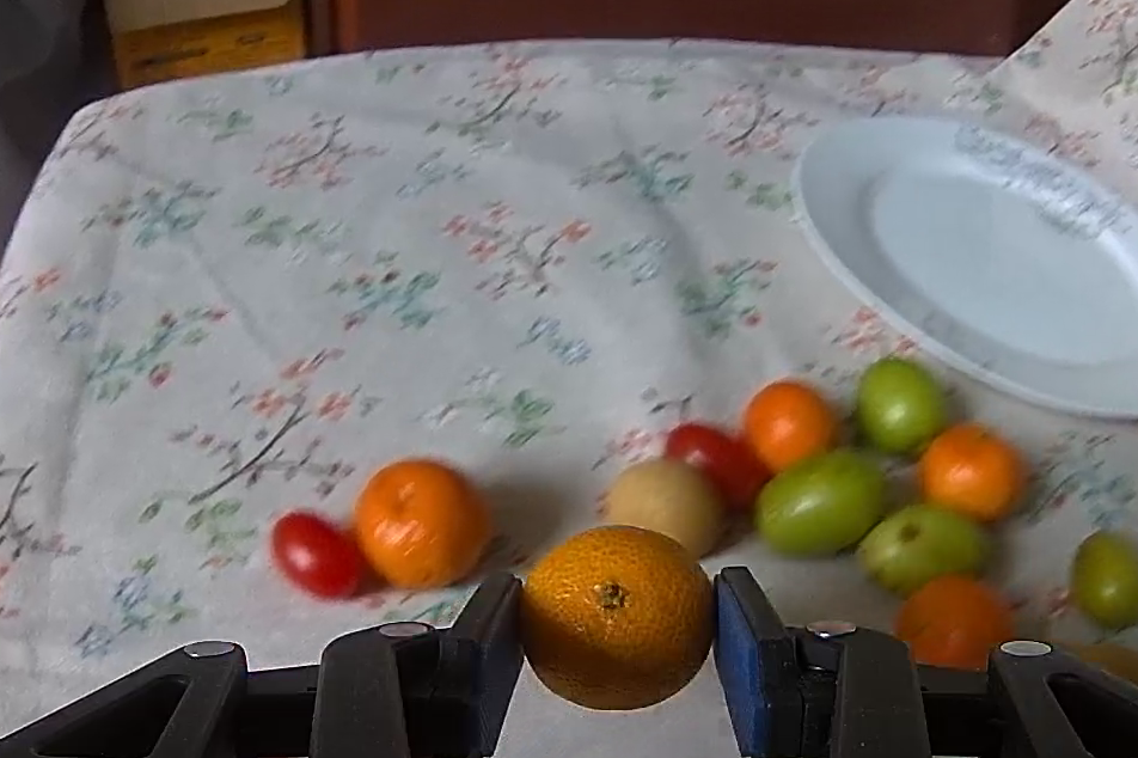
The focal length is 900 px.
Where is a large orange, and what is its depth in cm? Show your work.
Location: (619, 610)
Opposite edges: (617, 526), (617, 709)
Size in pixels = 709 - 526 = 183 px
True size ≈ 3.0 cm
Depth = focal length × true size / size in pixels = 900 × 3.0 / 183 = 14.8 cm
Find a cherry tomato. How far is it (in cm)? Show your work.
Location: (726, 459)
Opposite edges: (678, 426), (759, 489)
Size in pixels = √((759 - 678)² + (489 - 426)²) = 103 px
True size ≈ 2.9 cm
Depth = focal length × true size / size in pixels = 900 × 2.9 / 103 = 25.3 cm
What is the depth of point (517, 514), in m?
0.24
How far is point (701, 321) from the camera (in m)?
0.31
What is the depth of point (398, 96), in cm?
39.7
